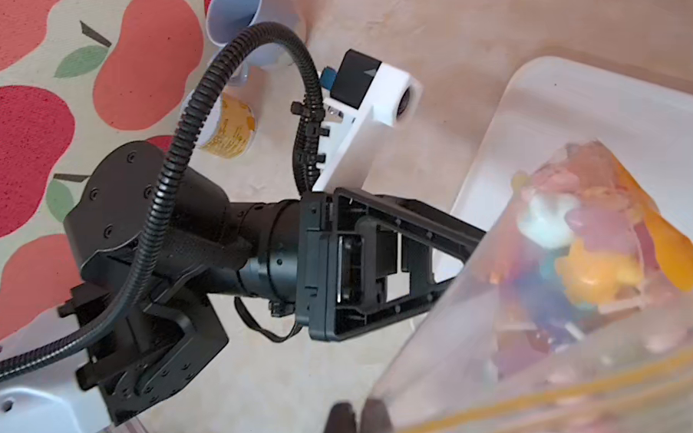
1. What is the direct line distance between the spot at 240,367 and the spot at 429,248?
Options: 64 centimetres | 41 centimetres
41 centimetres
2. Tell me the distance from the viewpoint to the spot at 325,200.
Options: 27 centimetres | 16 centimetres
27 centimetres
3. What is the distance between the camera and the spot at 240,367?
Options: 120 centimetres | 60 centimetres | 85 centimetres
60 centimetres
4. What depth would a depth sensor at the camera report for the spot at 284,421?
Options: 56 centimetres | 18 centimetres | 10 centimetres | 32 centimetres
56 centimetres
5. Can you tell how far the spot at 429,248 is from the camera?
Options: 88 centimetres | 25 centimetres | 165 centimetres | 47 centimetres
25 centimetres
